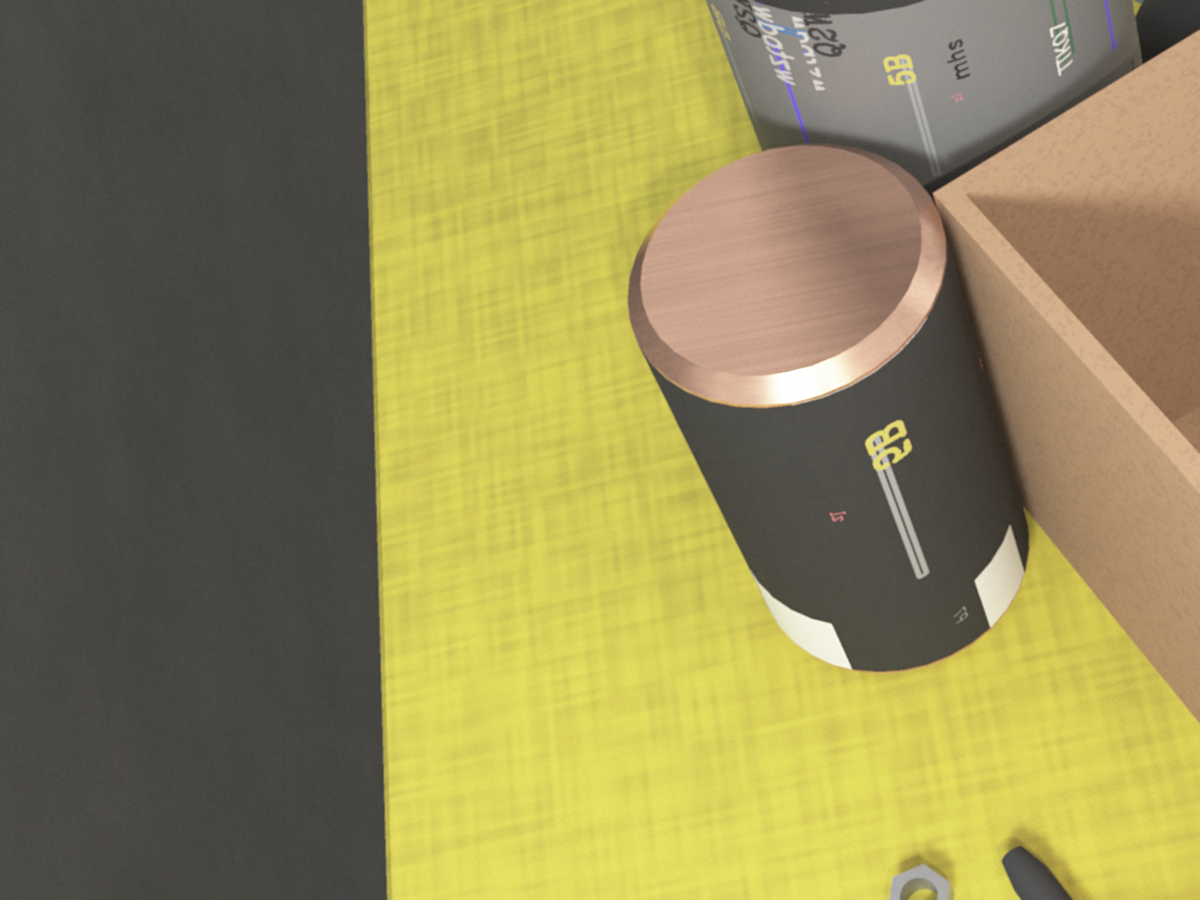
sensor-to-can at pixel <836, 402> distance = 42.7 cm.
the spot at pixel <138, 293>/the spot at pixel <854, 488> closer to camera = The spot at pixel <854, 488>.
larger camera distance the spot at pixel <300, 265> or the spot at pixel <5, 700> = The spot at pixel <300, 265>.
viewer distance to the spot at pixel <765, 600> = 52.7 cm.
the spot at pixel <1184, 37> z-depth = 56.3 cm.
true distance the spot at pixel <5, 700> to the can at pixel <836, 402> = 37.3 cm.
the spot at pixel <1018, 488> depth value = 52.8 cm.
